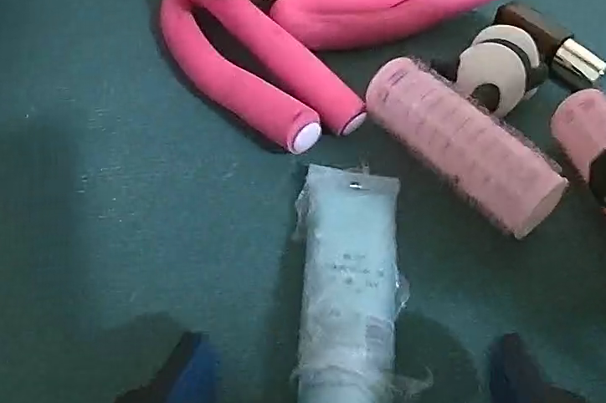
> How wide does the hand have to open to take the big pink curler located at (x=512, y=183)? Roughly is fine. Don't use digits.
Twenty-four millimetres.
